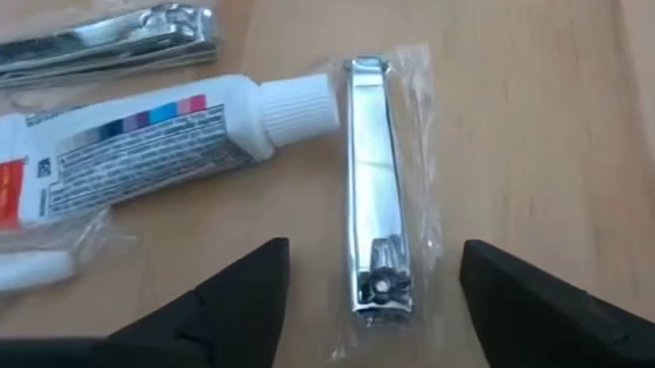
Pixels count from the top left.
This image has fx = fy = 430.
lens-to-point at <70, 127> distance (centimeters) = 11.9
lens-to-point at <218, 71> distance (centimeters) = 13.8
lens-to-point at <638, 234> distance (centimeters) = 11.1
lens-to-point at <335, 338> distance (centimeters) = 10.7
lens-to-point at <634, 7> distance (centimeters) = 13.7
lens-to-point at <457, 116> distance (centimeters) = 12.7
the point at <260, 136> distance to camera (centimeters) = 11.0
Distance (the point at <335, 338>, the point at <218, 71>) (centimeters) = 8.8
